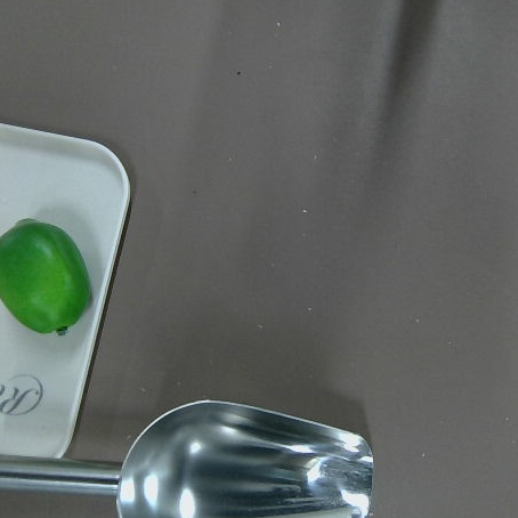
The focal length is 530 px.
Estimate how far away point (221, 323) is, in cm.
34.2
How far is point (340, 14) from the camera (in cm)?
35.5
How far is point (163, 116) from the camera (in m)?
0.355
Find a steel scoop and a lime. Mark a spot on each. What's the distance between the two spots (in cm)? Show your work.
Steel scoop: pixel (249, 476), depth ~ 31.8 cm
Lime: pixel (41, 277), depth ~ 30.2 cm
Gap in the image plane ~ 16.8 cm
Depth gap = 31.8 - 30.2 = 1.6 cm
Straight-line distance = sqrt(gap in the image plane**2 + depth gap**2) = sqrt(16.8**2 + 1.6**2) = 16.9 cm
